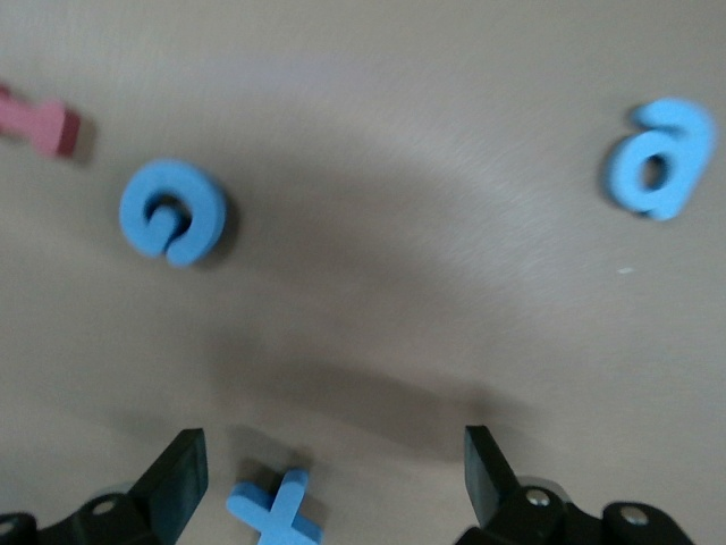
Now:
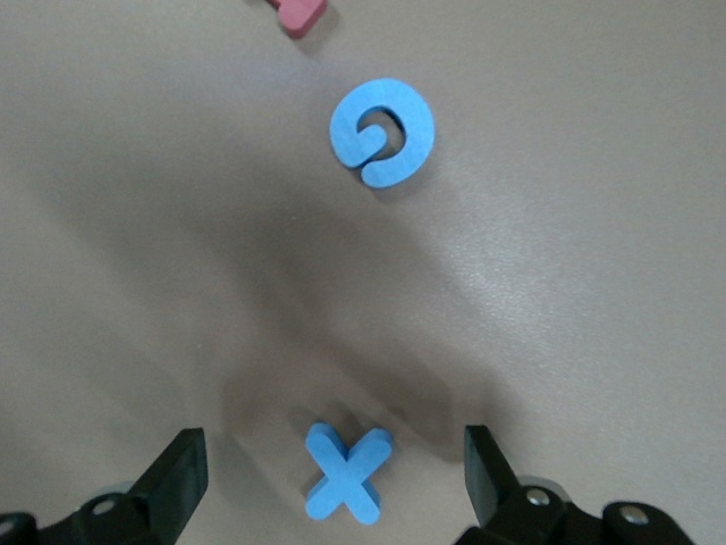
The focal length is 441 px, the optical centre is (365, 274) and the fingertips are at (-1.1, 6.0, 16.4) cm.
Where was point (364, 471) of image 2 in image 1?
[289, 515]
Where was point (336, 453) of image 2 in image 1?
[257, 508]
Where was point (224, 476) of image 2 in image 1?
out of view
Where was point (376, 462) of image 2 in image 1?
[295, 504]
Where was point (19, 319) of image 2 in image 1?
out of view
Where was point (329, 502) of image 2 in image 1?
out of view
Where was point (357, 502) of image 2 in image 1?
[296, 542]
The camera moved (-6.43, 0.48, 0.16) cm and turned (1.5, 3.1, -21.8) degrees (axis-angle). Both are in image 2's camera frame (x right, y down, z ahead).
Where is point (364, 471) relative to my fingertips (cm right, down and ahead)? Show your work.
Match in image 1: (289, 515)
Lens distortion: small
With the camera's turn undone = (289, 515) rotated by (-1.5, -3.1, 21.8) degrees = (174, 482)
Disparity in x = 174 - 364 = -190 px
Pixels from centre = 174 - 365 = -191 px
Depth = (focal length · move right - pixels from centre · move ahead) / disparity = (441 · (-6.43) - (-191) · 0.16) / (-190) = (-2835.63 - (-30.56)) / (-190) = -2805.07 / (-190) = 14.8 cm
Right of the camera = (x - centre x) · depth / focal length = (364 - 365) · 14.8 / 441 = 0.0 cm
Down from the camera = (y - centre y) · depth / focal length = (471 - 274) · 14.8 / 441 = 6.6 cm
From the fingertips = (right, down, depth) - fingertips = (0.0, 6.6, 14.8) - (-1.1, 6.0, 16.4) = (1.1, 0.6, -1.6) cm
Would closing now pinch that exact spot? yes
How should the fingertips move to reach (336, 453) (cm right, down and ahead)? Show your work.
Match in image 1: (257, 508)
Lens distortion: small
With the camera's turn undone = (257, 508) rotated by (-1.5, -3.1, 21.8) degrees = (146, 464)
Disparity in x = 146 - 336 = -190 px
Pixels from centre = 146 - 365 = -219 px
Depth = (focal length · move right - pixels from centre · move ahead) / disparity = (441 · (-6.43) - (-219) · 0.16) / (-190) = (-2835.63 - (-35.04)) / (-190) = -2800.59 / (-190) = 14.7 cm
Right of the camera = (x - centre x) · depth / focal length = (336 - 365) · 14.7 / 441 = -1.0 cm
Down from the camera = (y - centre y) · depth / focal length = (453 - 274) · 14.7 / 441 = 6.0 cm
From the fingertips = (right, down, depth) - fingertips = (-1.0, 6.0, 14.7) - (-1.1, 6.0, 16.4) = (0.1, 0.0, -1.7) cm
Would closing now pinch that exact spot? yes
